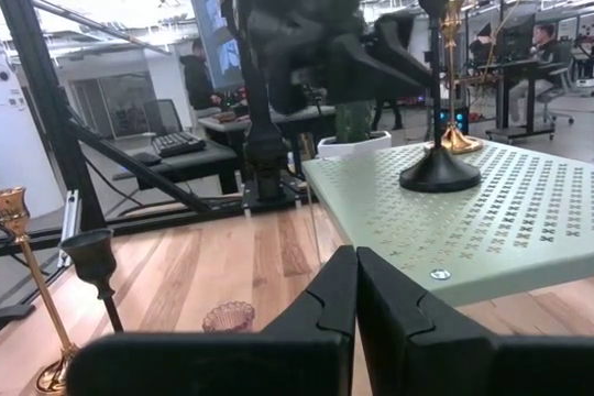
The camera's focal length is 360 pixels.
**Question:** What left-right shift would put the TCP in line with the gold holder at (x=4, y=202)?
**Answer:** 26.8 cm left

**Question:** How far in front of the end effector tip, along its axis, is the black holder at (x=87, y=246)?
**Answer:** 11.4 cm

**Question:** In the approach direction, what's the distance between the fingertips and the pink ribbed holder at (x=229, y=319)?
**Answer:** 12.0 cm

**Question:** What's the sideways correction so the jaws line up with the pink ribbed holder at (x=229, y=319)?
**Answer:** 8.0 cm left

**Question:** What depth would a depth sensor at the camera report for the gold holder at (x=4, y=202)?
**Answer:** 28.7 cm

**Question:** In the gripper's own coordinates, how far up or down is the pink ribbed holder at (x=229, y=319) from its approach axis?
**Answer:** 11.8 cm down

